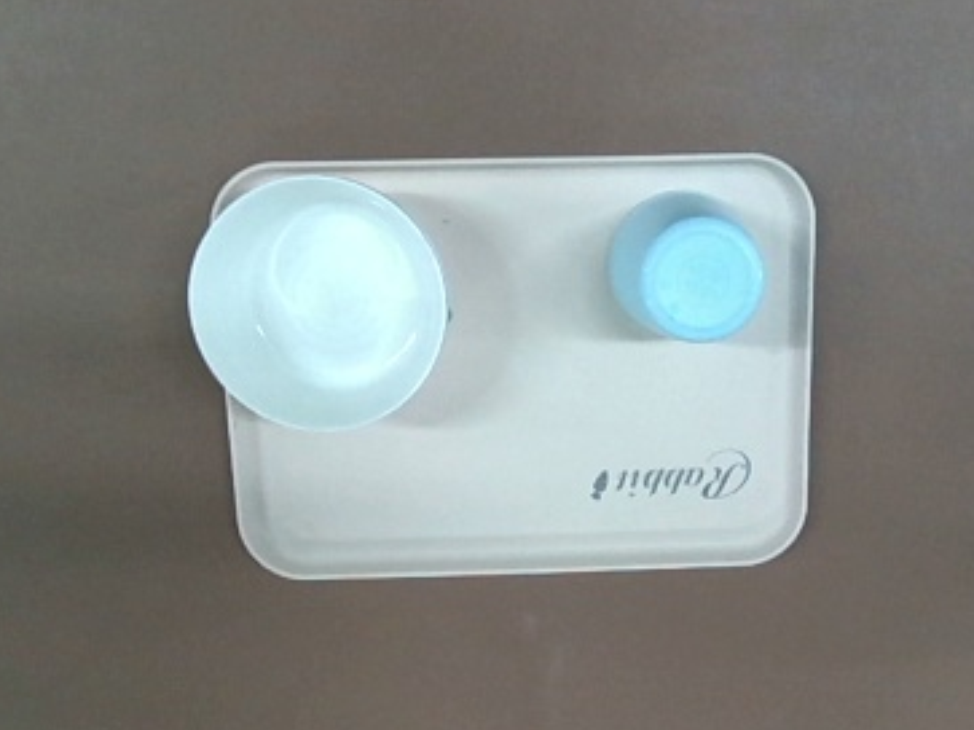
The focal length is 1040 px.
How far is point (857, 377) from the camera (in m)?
0.56
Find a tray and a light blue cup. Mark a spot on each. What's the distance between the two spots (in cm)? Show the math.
Tray: pixel (567, 438), depth: about 56.1 cm
Light blue cup: pixel (688, 275), depth: about 45.7 cm
Difference across the image: about 9.2 cm
Depth difference = 56.1 - 45.7 = 10.4 cm
Total distance = sqrt(difference across the image^2 + depth difference^2) = sqrt(9.2^2 + 10.4^2) = 13.9 cm
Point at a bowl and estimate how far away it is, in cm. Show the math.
Pixel: (317, 288)
Opposite edges: (189, 303), (446, 303)
Apparent span = 446 - 189 = 257 px
Actual span: about 12.0 cm
Depth = focal length * actual span / apparent span = 1040 * 12.0 / 257 = 48.6 cm
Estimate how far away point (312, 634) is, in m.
0.58
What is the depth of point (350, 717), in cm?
59.3
